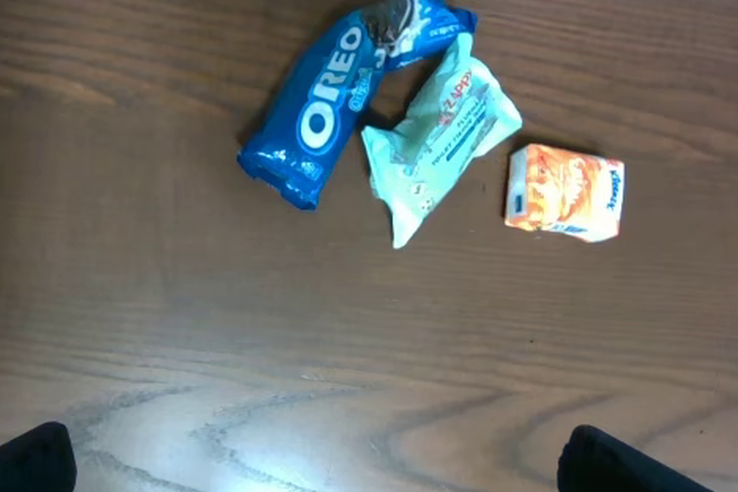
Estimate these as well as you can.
How wide is the snack at <565, 186> where the fingers would close on it?
A) 0.049 metres
B) 0.075 metres
C) 0.032 metres

B) 0.075 metres

Report the depth value at the packet at <402, 29>.
A) 0.690 metres
B) 0.317 metres
C) 1.499 metres
D) 3.258 metres

B) 0.317 metres

From the camera, how far is the snack at <565, 186>?
A) 0.503 metres
B) 0.237 metres
C) 0.345 metres
D) 0.732 metres

C) 0.345 metres

